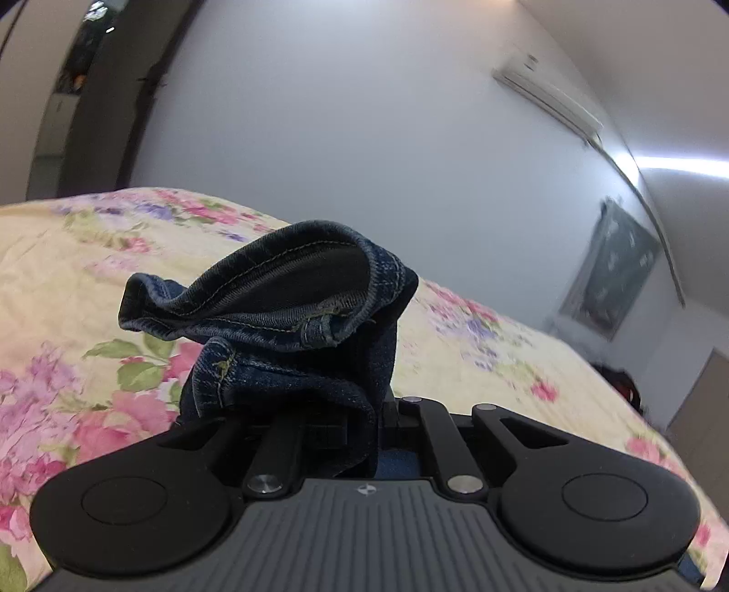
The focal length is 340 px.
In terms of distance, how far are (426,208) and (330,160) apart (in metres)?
0.66

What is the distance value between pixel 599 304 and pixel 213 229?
293.0cm

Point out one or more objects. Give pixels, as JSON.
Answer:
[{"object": "floral bedspread", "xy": [69, 283]}, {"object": "jeans", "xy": [292, 319]}]

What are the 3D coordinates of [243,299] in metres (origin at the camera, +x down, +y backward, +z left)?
(-0.002, -0.103, 0.038)

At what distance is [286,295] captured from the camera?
0.10 meters

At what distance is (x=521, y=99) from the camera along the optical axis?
72.86 inches

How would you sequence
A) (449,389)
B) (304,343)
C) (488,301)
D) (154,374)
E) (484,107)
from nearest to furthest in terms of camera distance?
(304,343)
(154,374)
(449,389)
(484,107)
(488,301)

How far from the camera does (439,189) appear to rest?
202.5 centimetres

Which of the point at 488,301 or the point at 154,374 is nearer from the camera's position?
the point at 154,374

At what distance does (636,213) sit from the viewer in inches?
85.74

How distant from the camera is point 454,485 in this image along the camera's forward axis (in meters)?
0.06

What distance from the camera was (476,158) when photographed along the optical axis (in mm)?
1978

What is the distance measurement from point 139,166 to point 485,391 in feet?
7.79

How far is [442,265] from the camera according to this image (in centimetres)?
218.4

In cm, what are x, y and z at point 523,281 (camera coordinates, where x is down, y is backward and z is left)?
(-17.1, -229.4, -113.6)

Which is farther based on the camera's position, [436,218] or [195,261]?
[436,218]

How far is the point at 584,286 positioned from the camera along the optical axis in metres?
2.38

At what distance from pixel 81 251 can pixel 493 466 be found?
0.52m
